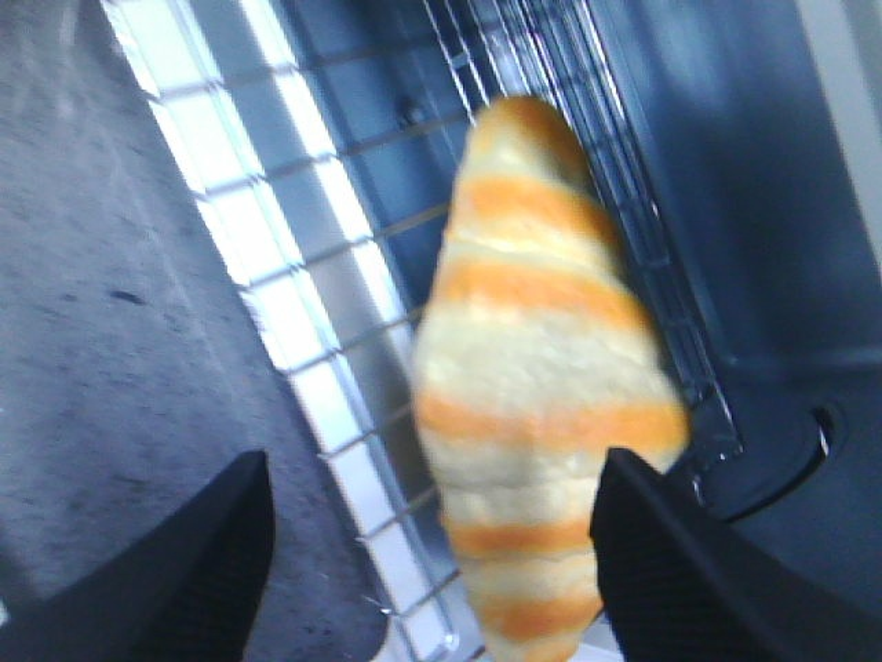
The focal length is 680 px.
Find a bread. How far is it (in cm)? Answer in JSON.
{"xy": [538, 373], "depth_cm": 16.5}
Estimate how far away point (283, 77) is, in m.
0.22
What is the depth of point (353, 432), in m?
0.23
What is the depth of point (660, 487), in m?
0.10
